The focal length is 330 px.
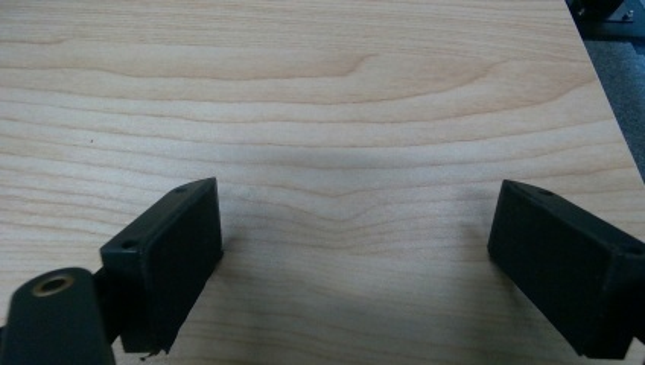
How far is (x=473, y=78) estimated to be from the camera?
5.25 inches

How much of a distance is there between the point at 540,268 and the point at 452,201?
3.8 centimetres

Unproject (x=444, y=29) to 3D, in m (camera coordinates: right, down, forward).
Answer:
(0.055, -0.068, 0.147)

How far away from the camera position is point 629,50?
3.341 feet

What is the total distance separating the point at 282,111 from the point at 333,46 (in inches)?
1.62

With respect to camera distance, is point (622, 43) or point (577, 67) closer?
point (577, 67)

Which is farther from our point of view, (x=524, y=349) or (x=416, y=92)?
(x=416, y=92)

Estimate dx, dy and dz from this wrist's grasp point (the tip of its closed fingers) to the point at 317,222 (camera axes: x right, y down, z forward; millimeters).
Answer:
(-10, 6, -7)

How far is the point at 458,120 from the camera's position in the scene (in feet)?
0.405

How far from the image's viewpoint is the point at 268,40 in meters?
0.144

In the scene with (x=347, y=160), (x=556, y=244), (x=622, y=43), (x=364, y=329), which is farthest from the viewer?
(x=622, y=43)

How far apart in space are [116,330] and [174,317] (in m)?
0.011

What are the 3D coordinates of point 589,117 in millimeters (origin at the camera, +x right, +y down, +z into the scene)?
(101, -24, 124)

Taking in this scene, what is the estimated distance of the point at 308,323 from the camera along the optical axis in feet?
0.300

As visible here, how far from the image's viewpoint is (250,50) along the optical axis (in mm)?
141

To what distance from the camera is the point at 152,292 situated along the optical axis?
0.200ft

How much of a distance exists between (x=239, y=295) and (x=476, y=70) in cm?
12.4

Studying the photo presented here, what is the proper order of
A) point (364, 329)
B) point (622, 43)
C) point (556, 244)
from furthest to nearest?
1. point (622, 43)
2. point (364, 329)
3. point (556, 244)

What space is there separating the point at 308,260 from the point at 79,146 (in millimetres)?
93

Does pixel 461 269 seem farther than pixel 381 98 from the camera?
No

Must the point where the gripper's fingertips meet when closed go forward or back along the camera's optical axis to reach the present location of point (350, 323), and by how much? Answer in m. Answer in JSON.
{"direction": "back", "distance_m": 0.021}

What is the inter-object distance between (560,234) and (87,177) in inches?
5.44

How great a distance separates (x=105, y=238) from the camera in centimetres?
10.3

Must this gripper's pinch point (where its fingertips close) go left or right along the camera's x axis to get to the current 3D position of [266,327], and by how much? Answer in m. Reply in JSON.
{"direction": "left", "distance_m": 0.024}

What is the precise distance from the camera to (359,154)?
4.60 inches

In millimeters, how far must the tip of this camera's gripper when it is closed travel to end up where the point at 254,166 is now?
34

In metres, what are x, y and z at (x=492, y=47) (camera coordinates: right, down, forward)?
(0.073, -0.058, 0.141)
